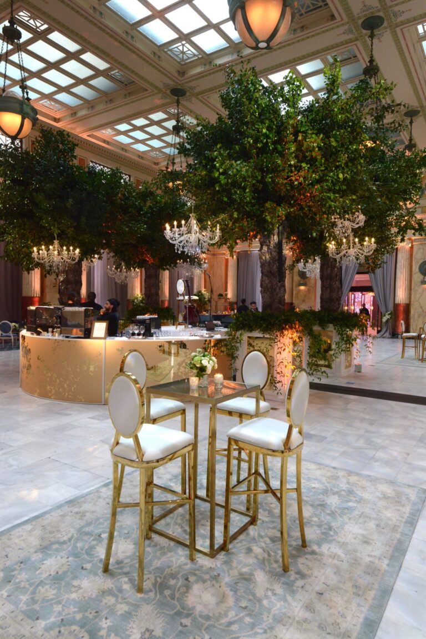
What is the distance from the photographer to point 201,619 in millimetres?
1907

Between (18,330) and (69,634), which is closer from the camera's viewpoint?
(69,634)

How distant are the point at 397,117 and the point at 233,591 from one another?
11.3m

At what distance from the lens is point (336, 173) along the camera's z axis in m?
5.12

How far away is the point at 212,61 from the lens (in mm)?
8664

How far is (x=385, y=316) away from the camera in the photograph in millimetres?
16469

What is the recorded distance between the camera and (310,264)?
1166 centimetres

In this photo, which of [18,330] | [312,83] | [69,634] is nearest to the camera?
[69,634]

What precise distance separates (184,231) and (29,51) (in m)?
5.29

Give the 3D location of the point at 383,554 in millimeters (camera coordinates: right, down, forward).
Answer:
(997, 1381, 2443)

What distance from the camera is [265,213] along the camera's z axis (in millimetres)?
5211

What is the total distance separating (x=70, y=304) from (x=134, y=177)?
8246 millimetres

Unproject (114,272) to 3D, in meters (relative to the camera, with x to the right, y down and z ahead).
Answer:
(-2.89, -1.39, 12.24)

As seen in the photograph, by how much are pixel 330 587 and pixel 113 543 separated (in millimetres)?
1254

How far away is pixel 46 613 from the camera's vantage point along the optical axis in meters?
1.92

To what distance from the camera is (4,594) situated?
2.03 meters

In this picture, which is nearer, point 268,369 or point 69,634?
point 69,634

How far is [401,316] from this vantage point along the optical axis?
16000 mm

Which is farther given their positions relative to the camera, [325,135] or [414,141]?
[414,141]

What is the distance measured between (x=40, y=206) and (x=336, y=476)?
6431 mm

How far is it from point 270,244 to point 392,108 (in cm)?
369

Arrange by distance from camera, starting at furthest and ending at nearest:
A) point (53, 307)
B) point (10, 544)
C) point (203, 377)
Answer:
point (53, 307) → point (203, 377) → point (10, 544)

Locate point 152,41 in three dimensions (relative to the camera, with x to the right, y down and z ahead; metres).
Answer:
(-1.18, -5.42, 8.12)
